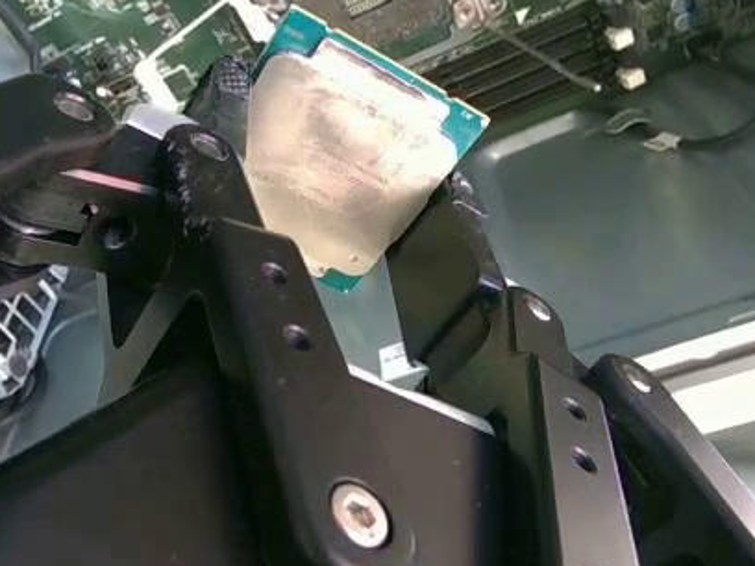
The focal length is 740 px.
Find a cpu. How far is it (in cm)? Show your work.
Location: (348, 152)
Edges: (248, 103), (420, 207)
Size in the image = sqrt((420 - 248)^2 + (207 - 103)^2) = 201 px
Real size ≈ 4.1 cm
Distance from the camera = focal length * real size / size in the image = 740 * 4.1 / 201 = 15.1 cm
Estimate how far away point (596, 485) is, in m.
0.082
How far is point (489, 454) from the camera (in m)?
0.088
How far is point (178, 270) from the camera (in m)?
0.094
